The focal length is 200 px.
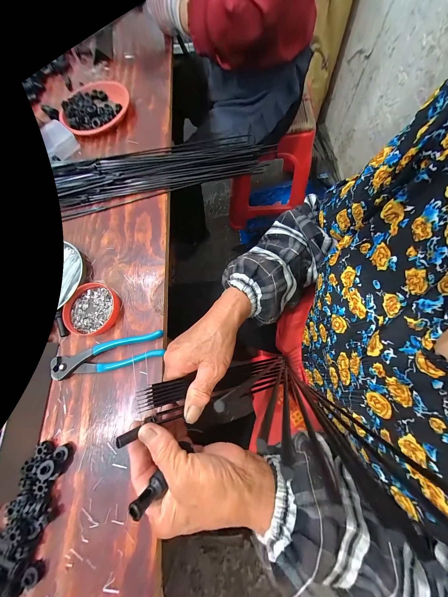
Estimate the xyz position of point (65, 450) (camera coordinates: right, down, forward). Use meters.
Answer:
(-0.205, 0.196, 0.264)

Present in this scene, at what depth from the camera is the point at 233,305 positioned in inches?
9.21

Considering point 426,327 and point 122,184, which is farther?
point 122,184

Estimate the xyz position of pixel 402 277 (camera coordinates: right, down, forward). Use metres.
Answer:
(0.136, -0.016, 0.155)

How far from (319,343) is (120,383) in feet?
0.909

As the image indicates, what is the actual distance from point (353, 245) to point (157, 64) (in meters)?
0.657

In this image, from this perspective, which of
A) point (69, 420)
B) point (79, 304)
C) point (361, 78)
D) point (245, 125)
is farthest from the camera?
point (361, 78)

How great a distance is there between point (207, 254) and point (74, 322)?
93.1 centimetres

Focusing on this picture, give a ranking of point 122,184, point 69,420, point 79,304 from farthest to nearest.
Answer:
point 122,184 > point 79,304 > point 69,420

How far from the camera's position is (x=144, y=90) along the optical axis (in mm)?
460

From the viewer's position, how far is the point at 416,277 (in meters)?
0.146

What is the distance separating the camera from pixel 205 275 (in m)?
1.198

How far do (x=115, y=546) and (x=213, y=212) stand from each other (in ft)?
4.399

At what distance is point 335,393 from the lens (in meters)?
0.219

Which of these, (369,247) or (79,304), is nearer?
(369,247)

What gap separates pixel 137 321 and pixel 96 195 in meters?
0.263

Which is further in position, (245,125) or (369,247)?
(245,125)

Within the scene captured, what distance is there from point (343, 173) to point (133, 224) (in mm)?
1367

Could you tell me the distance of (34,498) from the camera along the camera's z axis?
0.813ft

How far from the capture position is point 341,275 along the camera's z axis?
209 millimetres

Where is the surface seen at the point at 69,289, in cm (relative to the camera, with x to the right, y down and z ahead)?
(-25.0, -1.5, 33.0)

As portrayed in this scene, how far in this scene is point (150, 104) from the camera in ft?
1.488

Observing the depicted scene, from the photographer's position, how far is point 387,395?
0.161 metres
